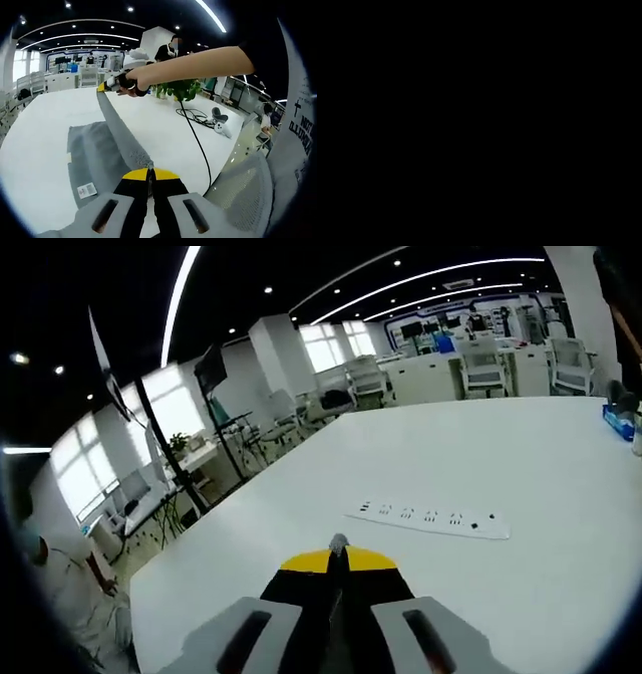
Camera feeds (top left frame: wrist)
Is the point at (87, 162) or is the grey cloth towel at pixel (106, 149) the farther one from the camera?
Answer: the grey cloth towel at pixel (106, 149)
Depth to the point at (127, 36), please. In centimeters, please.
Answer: 378.5 cm
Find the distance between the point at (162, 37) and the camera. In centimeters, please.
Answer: 286.2 cm
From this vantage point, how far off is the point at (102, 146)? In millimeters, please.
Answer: 306 mm
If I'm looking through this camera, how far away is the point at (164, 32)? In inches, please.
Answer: 109.6 in
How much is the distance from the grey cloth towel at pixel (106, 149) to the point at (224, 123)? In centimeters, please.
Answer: 87.3 cm
